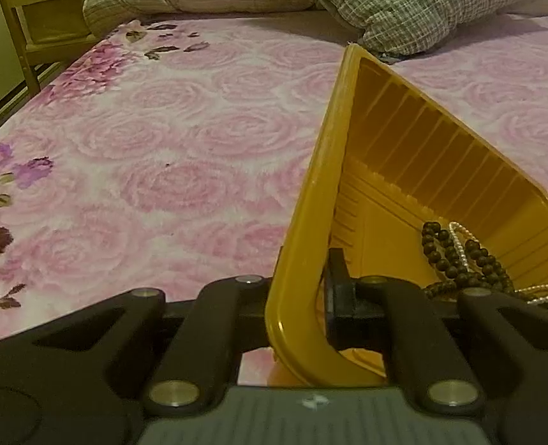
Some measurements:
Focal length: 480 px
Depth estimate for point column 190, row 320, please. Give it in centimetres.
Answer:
8.9 centimetres.
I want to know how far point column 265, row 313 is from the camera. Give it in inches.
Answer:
4.1 inches.
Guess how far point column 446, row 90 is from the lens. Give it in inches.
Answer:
22.5 inches.
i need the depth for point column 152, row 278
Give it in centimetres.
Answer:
35.2 centimetres.
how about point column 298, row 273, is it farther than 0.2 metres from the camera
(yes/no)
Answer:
No.
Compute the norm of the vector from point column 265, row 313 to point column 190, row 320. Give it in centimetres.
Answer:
2.0 centimetres.
